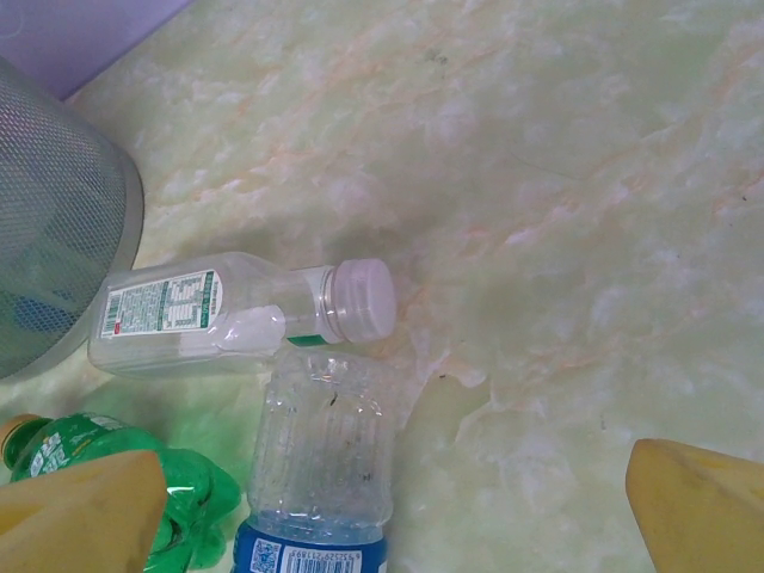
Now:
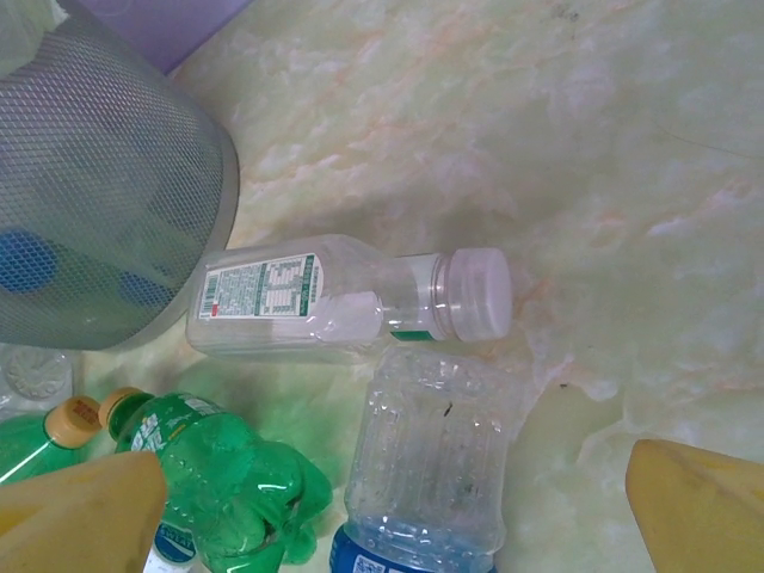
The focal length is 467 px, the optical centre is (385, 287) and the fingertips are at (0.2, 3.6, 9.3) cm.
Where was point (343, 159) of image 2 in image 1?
[245, 183]
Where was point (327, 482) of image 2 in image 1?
[236, 486]
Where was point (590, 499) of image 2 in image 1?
[466, 472]
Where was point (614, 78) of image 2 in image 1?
[476, 113]
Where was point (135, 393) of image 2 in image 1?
[34, 419]
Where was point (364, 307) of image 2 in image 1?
[262, 316]
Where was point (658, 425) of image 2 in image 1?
[517, 402]
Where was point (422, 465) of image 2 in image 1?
[313, 451]
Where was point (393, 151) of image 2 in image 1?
[291, 175]
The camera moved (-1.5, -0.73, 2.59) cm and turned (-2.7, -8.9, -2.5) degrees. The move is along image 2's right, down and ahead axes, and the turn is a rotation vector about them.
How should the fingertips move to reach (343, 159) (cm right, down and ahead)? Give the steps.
Same point in image 1: (245, 183)
Lens distortion: small
With the camera's turn undone = (245, 183) rotated by (2.7, 8.9, 2.5) degrees = (325, 159)
Shift in x = 325 - 343 = -18 px
Pixels from centre = 325 - 385 = -60 px
Depth = (focal length * move right - pixels from centre * move ahead) / shift = (467 * (-1.5) - (-60) * 2.59) / (-18) = (-700.5 - (-155.4)) / (-18) = -545.1 / (-18) = 30.3 cm
Right of the camera = (x - centre x) * depth / focal length = (343 - 385) * 30.3 / 467 = -2.7 cm
Down from the camera = (y - centre y) * depth / focal length = (159 - 287) * 30.3 / 467 = -8.3 cm
Offset = (right, down, depth) - fingertips = (-2.7, -8.3, 30.3) - (0.2, 3.6, 9.3) = (-2.9, -11.9, 21.0) cm
Between the fingers? no
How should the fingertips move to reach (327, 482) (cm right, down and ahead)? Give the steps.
Same point in image 1: (236, 486)
Lens distortion: small
With the camera's turn undone = (236, 486) rotated by (2.7, 8.9, 2.5) degrees = (307, 449)
Shift in y = 449 - 482 = -33 px
Pixels from centre = 449 - 287 = 162 px
Depth = (focal length * move down - pixels from centre * move ahead) / shift = (467 * (-0.73) - 162 * 2.59) / (-33) = (-340.91 - 419.58) / (-33) = -760.49 / (-33) = 23.0 cm
Right of the camera ≈ -2.9 cm
Down from the camera ≈ 9.8 cm
Offset = (right, down, depth) - fingertips = (-2.9, 9.8, 23.0) - (0.2, 3.6, 9.3) = (-3.1, 6.2, 13.7) cm
Between the fingers? no
